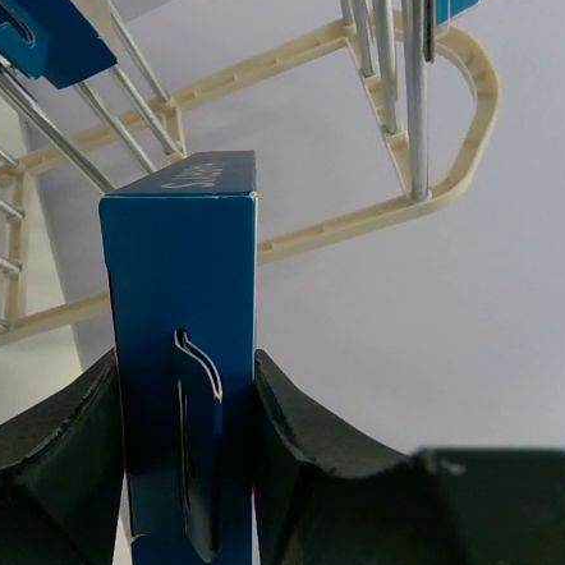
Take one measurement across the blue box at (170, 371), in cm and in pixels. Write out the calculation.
True size ≈ 3.1 cm
Opposite edges: (120, 372), (253, 370)
Size in the image = √((253 - 120)² + (372 - 370)²) = 133 px
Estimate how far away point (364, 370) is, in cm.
51.6
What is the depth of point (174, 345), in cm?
11.2
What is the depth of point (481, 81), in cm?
33.4
